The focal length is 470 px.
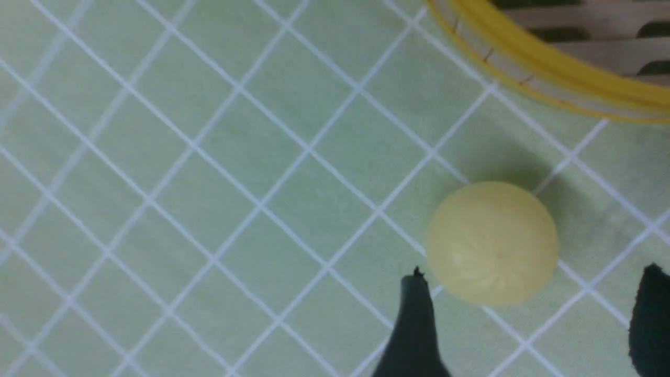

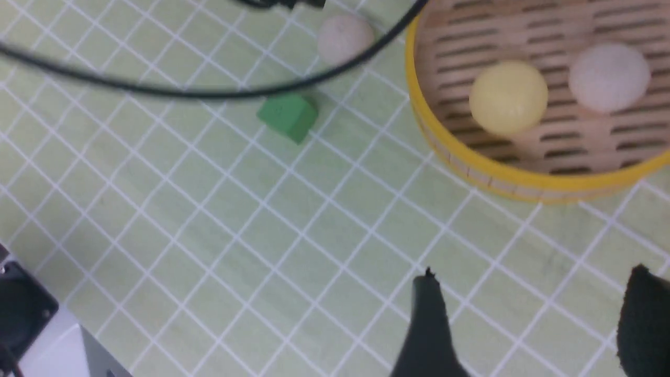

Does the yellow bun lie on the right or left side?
right
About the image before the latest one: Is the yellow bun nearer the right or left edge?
right
